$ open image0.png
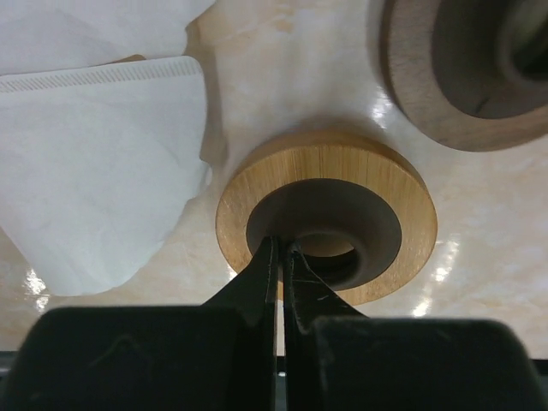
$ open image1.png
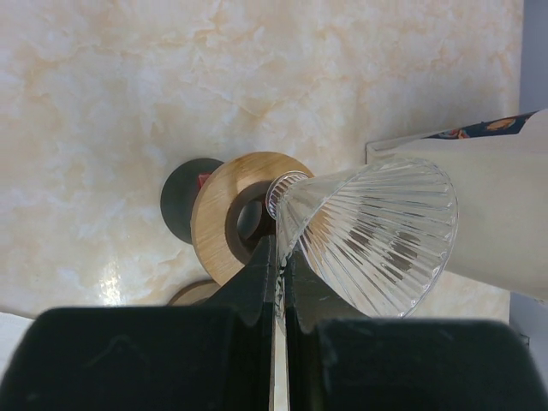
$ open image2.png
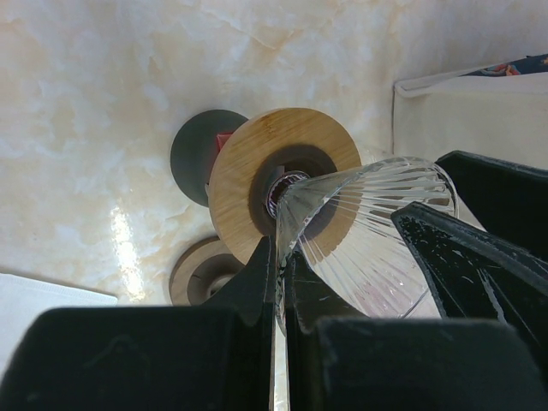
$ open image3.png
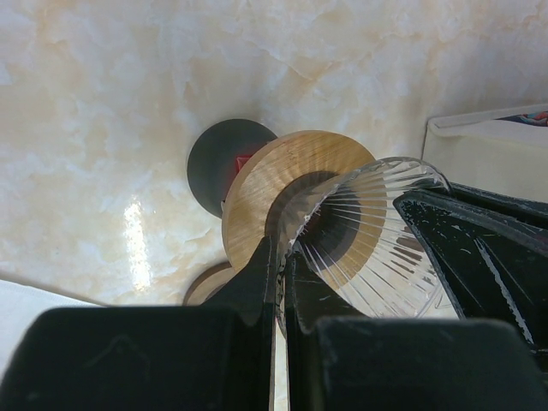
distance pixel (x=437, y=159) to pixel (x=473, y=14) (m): 0.162
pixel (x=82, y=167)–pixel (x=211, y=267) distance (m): 0.143
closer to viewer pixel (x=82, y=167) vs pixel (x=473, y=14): pixel (x=82, y=167)
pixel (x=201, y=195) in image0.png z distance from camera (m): 0.164
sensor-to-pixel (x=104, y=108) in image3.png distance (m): 0.251
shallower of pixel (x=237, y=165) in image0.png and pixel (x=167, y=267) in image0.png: pixel (x=237, y=165) in image0.png
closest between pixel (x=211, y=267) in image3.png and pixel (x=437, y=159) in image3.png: pixel (x=211, y=267) in image3.png
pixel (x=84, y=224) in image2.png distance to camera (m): 0.279
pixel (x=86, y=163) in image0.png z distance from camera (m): 0.145
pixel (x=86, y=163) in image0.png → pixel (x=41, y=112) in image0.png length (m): 0.025
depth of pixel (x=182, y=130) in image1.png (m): 0.333
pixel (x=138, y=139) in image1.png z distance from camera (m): 0.314
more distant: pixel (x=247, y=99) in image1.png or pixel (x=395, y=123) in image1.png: pixel (x=395, y=123) in image1.png
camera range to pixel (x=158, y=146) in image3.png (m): 0.274
